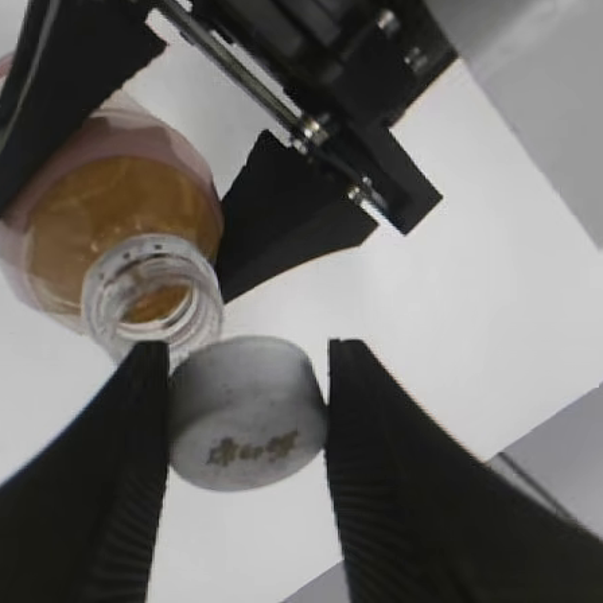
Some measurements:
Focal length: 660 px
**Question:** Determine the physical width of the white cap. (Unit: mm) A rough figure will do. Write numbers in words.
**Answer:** twenty-six millimetres

